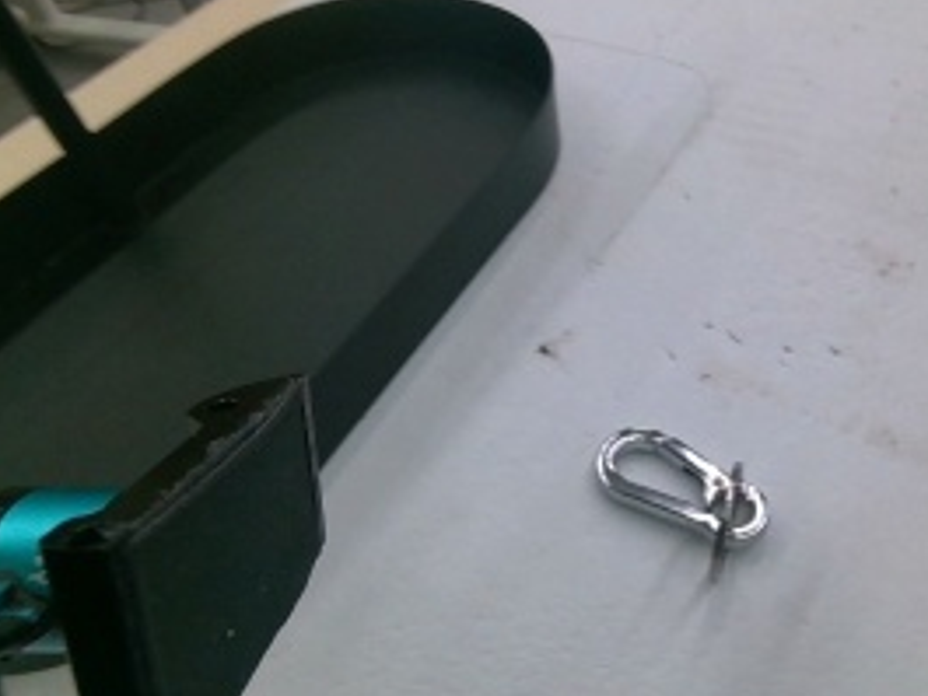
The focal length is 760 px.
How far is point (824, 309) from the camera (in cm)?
24.2
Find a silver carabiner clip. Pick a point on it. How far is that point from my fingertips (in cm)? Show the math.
Where the fingertips would meet: at (632, 424), depth ≈ 11.4 cm
Silver carabiner clip: at (730, 494), depth ≈ 20.2 cm
Ahead = object depth − fingertip depth = 20.2 − 11.4 = 8.8 cm
Right of the fingertips ≈ 3.4 cm
Down from the fingertips ≈ 2.5 cm
Total distance = √(ahead² + right² + down²) = √(8.8² + 3.4² + 2.5²) = 9.8 cm
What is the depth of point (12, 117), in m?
1.599
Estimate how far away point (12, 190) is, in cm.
26.1
